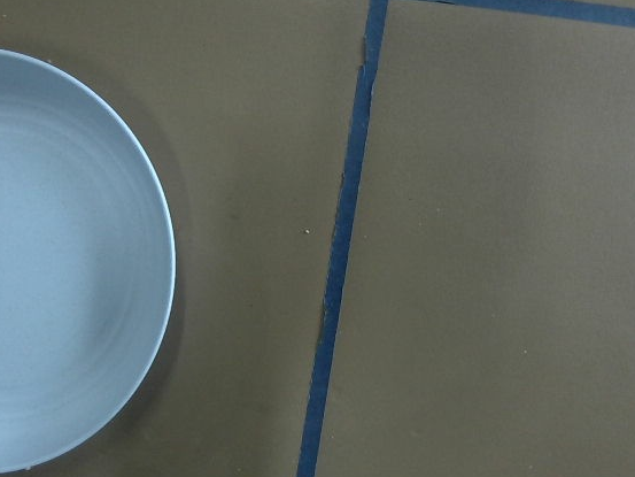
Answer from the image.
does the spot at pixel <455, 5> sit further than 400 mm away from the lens No.
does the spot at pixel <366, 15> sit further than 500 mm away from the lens No.
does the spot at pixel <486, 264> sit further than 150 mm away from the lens Yes.
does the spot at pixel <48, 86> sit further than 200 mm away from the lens Yes.
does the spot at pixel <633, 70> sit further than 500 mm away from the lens No.
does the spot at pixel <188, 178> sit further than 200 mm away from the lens Yes.
